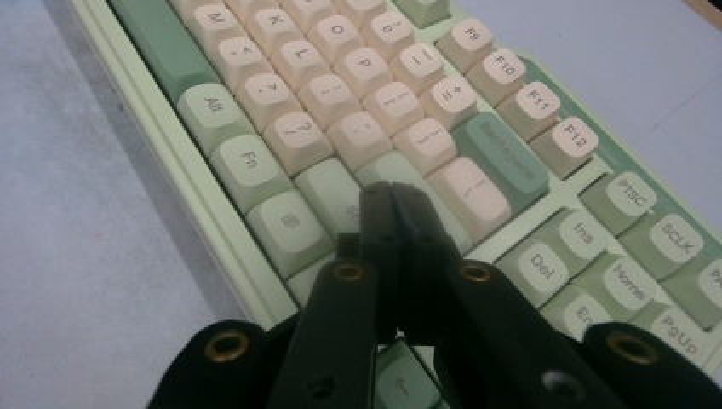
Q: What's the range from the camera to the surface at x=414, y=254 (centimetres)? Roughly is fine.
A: 8 centimetres
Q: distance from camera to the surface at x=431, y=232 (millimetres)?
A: 80 millimetres
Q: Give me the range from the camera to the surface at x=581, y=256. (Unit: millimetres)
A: 115 millimetres
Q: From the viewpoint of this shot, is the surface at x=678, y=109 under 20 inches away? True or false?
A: true
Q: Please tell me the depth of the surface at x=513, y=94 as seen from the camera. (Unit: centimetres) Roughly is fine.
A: 14 centimetres
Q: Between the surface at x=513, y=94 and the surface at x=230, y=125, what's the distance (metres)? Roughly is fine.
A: 0.10 metres
